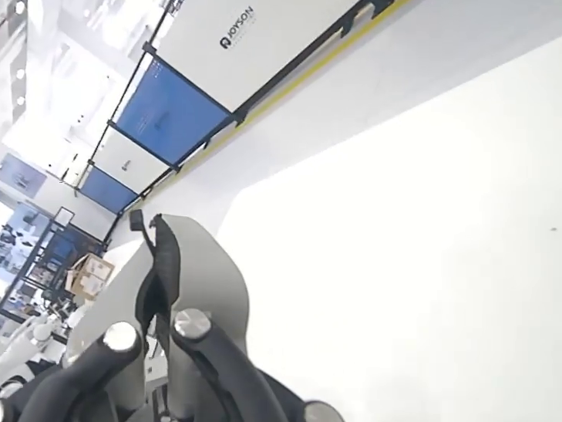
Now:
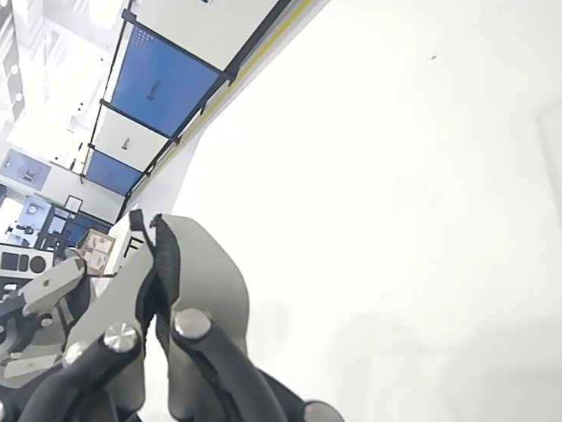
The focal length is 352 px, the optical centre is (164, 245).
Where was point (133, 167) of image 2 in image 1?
[130, 187]
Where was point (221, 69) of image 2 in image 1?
[231, 110]
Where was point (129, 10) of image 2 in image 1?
[150, 43]
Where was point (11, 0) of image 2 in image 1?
[28, 8]
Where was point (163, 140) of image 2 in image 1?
[163, 166]
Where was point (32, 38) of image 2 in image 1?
[43, 47]
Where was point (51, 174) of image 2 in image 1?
[46, 184]
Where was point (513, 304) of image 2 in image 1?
out of view
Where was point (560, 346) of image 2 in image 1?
out of view
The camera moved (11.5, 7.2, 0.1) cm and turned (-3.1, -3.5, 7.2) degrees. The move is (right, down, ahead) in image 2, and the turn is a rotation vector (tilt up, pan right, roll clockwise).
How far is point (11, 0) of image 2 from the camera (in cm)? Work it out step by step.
In image 1: (28, 8)
Lens distortion: small
With the camera's turn undone = (28, 8) rotated by (3.1, 3.5, -7.2) degrees = (18, 4)
Parallax in x = 18 - 11 = 7 px, too small to triangulate
Estimated depth ≈ 536.4 cm
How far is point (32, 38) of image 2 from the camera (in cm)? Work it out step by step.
In image 1: (43, 47)
Lens distortion: small
With the camera's turn undone = (43, 47) rotated by (3.1, 3.5, -7.2) degrees = (38, 42)
Parallax in x = 38 - 32 = 6 px, too small to triangulate
Estimated depth ≈ 564.0 cm
